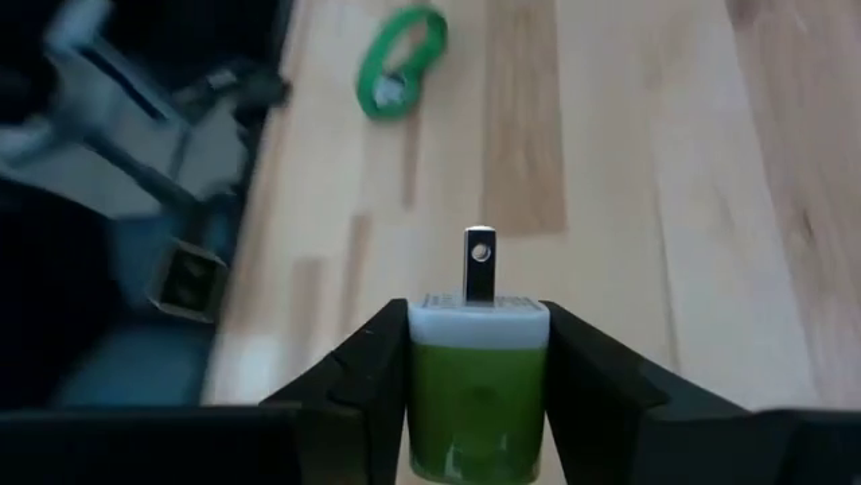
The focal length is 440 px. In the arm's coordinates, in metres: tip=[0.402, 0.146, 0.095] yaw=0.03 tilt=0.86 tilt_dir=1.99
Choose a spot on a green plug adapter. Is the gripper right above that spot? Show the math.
Green plug adapter: at (474, 392)
Going straight down, the gripper lands at: (471, 318)
Error right in the image ≈ 0.005 m
Error up in the image ≈ -0.019 m
Image right, in the arm's axes = (cos(yaw), sin(yaw)) = (cos(0.03), sin(0.03)) = (1.000, 0.030)
Image up, in the arm's axes = (-sin(yaw), cos(yaw)) = (-0.030, 1.000)
Move = error right × image right + error up × image up = 0.005 × (1.000, 0.030) + (-0.019) × (-0.030, 1.000) = (0.006, -0.019) m
Target = tip + move = (0.402, 0.146) + (0.006, -0.019) = (0.408, 0.127) m
Length of the move = √(0.006² + (-0.019)²) = 0.01992 m
Lined up (within 0.02 m)? 0.01992 < 0.02, so yes
